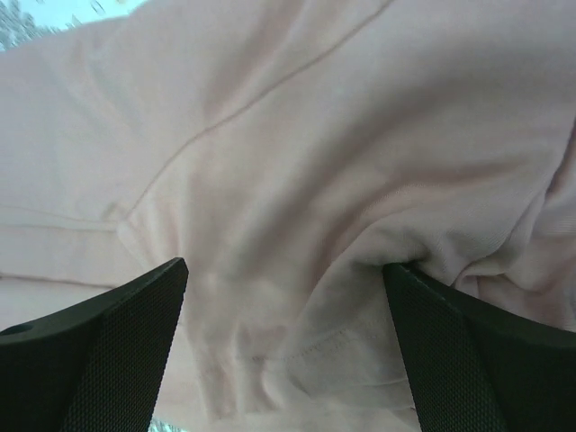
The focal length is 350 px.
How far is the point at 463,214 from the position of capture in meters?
0.13

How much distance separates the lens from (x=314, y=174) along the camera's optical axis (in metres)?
0.15

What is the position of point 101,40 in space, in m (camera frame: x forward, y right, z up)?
(0.186, -0.099, 0.095)

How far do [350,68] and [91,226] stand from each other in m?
0.19

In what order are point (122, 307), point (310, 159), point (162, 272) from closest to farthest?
point (122, 307) → point (162, 272) → point (310, 159)

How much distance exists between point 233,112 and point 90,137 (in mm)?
105

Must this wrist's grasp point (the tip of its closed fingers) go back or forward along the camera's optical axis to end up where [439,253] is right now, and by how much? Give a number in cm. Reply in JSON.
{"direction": "back", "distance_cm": 1.9}

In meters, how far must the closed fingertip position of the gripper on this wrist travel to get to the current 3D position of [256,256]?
0.03

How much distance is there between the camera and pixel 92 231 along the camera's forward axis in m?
0.24

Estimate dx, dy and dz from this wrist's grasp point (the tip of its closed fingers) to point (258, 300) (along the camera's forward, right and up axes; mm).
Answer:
(38, -14, -23)

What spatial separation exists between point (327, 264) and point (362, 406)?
0.07 meters

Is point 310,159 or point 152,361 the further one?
point 310,159

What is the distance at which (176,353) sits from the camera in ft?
0.73

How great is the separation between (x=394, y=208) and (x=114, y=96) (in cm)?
16.1

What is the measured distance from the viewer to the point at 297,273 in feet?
0.57

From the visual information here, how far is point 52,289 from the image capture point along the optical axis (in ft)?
0.91

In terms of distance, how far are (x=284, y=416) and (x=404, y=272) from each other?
0.11m

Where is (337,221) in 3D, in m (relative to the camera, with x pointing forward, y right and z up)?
(0.159, 0.022, -0.001)

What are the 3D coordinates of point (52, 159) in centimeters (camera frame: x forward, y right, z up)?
(23.3, -15.7, 4.0)

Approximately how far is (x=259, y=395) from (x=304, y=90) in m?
0.16

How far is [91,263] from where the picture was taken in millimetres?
245

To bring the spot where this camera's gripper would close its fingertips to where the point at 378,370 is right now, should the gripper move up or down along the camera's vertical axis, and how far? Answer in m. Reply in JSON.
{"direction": "down", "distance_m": 0.047}

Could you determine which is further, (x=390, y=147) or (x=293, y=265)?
(x=293, y=265)

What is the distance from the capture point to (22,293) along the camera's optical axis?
29.7 cm

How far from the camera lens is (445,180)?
5.30 inches

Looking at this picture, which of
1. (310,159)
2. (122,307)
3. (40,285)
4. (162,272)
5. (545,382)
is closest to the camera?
(545,382)

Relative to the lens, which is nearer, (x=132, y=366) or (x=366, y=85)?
(x=132, y=366)
